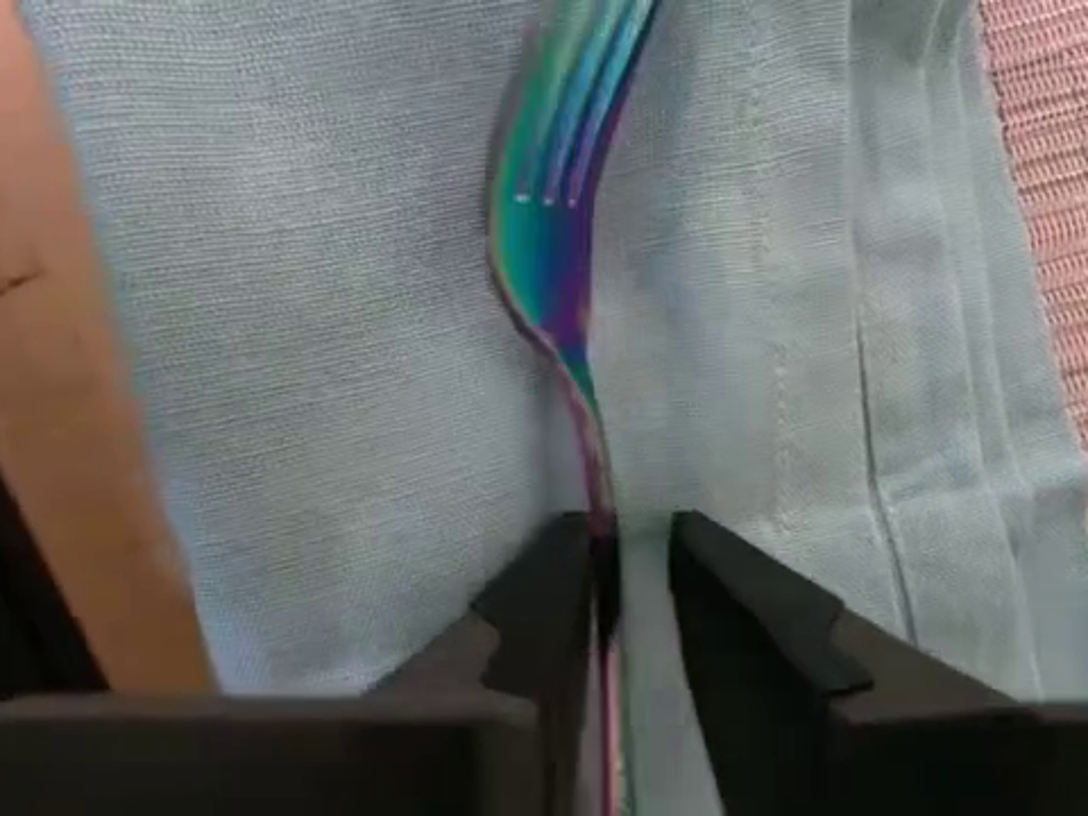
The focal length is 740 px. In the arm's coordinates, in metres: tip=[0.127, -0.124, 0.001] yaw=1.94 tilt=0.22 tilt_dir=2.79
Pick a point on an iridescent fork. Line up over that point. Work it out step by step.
Iridescent fork: pixel (585, 46)
Going straight down, the gripper lands at: (631, 543)
Offset right in the image ≈ -0.006 m
Offset up in the image ≈ 0.070 m
Image right, in the arm's axes = (cos(yaw), sin(yaw)) = (cos(1.94), sin(1.94)) = (-0.361, 0.933)
Image up, in the arm's axes = (-sin(yaw), cos(yaw)) = (-0.933, -0.361)
Move = offset right · image right + offset up · image up = -0.006 · (-0.361, 0.933) + 0.070 · (-0.933, -0.361) = (-0.063, -0.031) m
Target = tip + move = (0.127, -0.124) + (-0.063, -0.031) = (0.064, -0.155) m
Distance to move = √((-0.063)² + (-0.031)²) = 0.070 m
Already lined up (within 0.02 m)? 0.070 ≥ 0.02, so no
